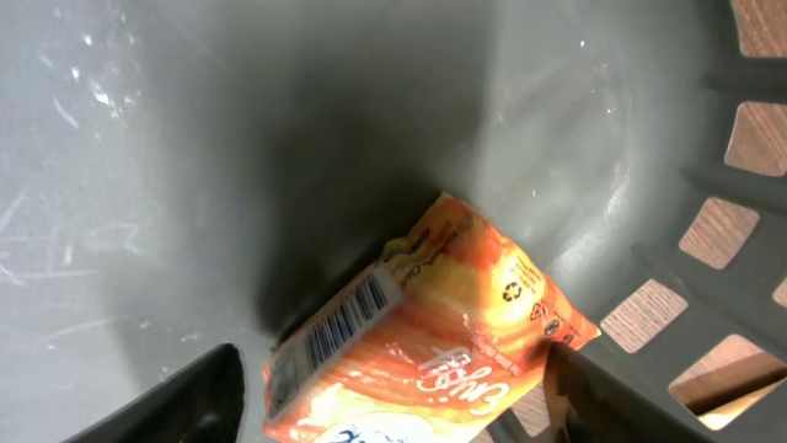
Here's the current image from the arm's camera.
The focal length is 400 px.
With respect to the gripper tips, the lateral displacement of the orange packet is 0.5 cm right.
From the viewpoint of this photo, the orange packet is 8.4 cm away.
